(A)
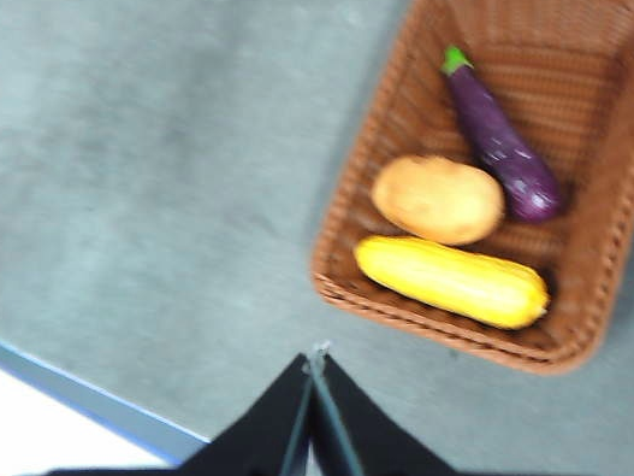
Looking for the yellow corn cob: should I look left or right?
Right
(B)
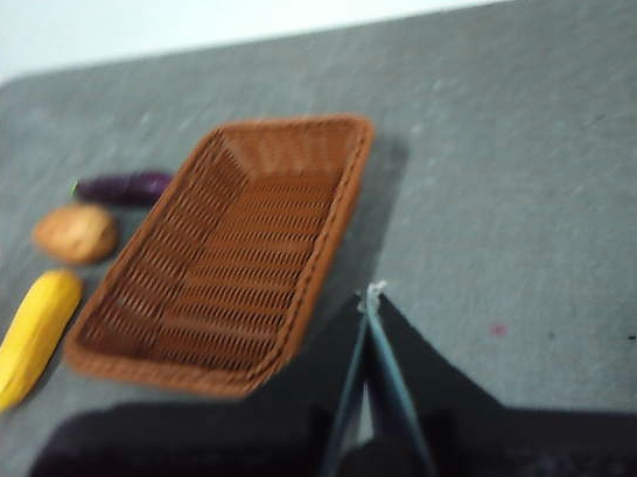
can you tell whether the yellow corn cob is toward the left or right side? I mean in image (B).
Left
